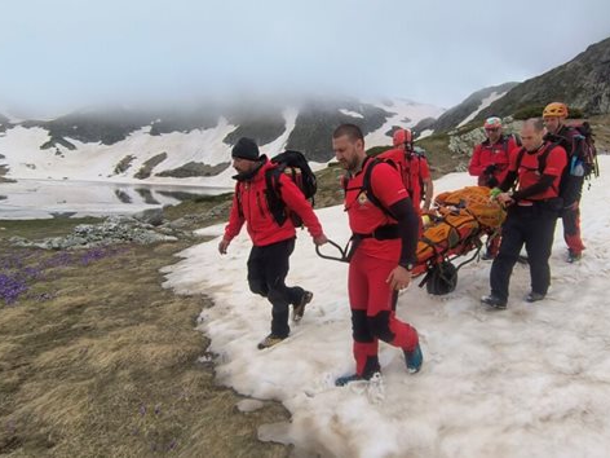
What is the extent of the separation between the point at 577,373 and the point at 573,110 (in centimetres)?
5045

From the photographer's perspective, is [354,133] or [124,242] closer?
[354,133]

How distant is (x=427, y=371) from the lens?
17.4 feet

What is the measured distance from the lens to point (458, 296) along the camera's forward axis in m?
7.40

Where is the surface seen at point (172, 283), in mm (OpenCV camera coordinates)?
(-3498, 1457, 11799)

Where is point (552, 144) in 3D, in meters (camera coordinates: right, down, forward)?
(3.65, -1.25, 6.23)

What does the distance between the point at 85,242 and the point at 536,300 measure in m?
19.0

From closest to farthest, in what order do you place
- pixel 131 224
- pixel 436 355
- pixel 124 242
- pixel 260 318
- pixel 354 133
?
pixel 354 133
pixel 436 355
pixel 260 318
pixel 124 242
pixel 131 224

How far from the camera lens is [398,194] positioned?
4467 mm

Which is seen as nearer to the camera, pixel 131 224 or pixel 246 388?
pixel 246 388

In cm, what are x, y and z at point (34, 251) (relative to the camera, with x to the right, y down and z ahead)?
(-1118, 93, 1874)

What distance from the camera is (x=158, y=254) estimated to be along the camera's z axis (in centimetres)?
1677

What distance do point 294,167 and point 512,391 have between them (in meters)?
4.16

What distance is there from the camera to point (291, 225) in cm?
654

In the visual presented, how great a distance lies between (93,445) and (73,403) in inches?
40.4

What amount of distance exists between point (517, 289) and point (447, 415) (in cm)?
368

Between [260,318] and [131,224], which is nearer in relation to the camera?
[260,318]

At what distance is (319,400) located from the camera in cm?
519

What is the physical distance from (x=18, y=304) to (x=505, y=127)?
3472 centimetres

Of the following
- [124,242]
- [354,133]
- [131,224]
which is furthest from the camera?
[131,224]

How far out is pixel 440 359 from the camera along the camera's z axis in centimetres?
554

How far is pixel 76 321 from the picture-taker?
9.10m

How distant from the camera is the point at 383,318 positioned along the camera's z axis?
4.91m
